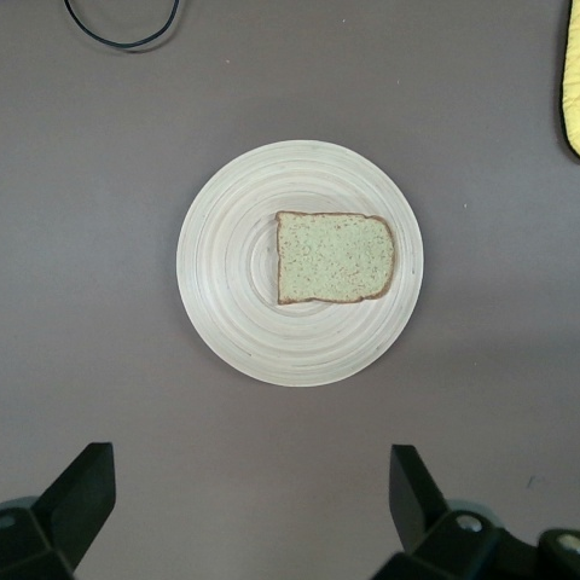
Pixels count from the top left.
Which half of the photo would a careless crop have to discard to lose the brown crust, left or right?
Right.
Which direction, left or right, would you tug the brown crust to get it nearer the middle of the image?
Left.
